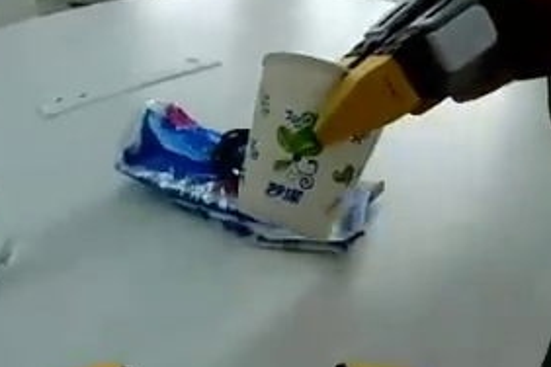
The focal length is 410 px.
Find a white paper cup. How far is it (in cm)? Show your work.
Position in the image: (294, 182)
Endpoints: (294, 229), (329, 61)
Apparent size = sqrt((329 - 294)^2 + (229 - 61)^2) = 172 px
Physical size: about 8.0 cm
Depth = focal length * physical size / apparent size = 410 * 8.0 / 172 = 19.1 cm
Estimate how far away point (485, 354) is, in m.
0.237
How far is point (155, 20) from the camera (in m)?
0.867
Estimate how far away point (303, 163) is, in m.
0.187
